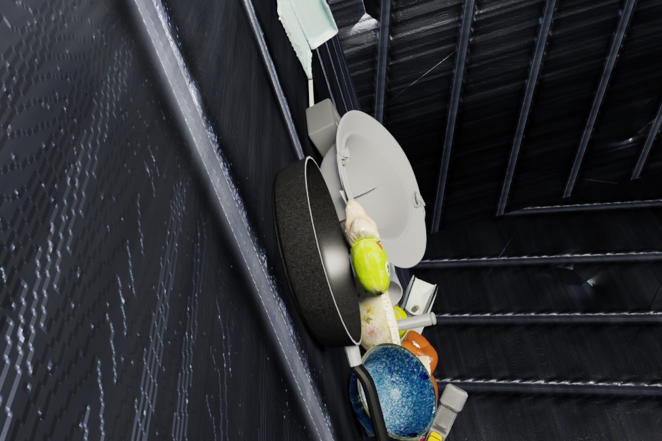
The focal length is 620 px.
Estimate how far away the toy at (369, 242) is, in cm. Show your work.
Edges: (352, 199), (380, 295)
Actual size ≈ 12.0 cm
Size in the image = √((380 − 352)² + (295 − 199)²) = 100 px
Distance from the camera = focal length × actual size / size in the image = 620 × 12.0 / 100 = 74.4 cm
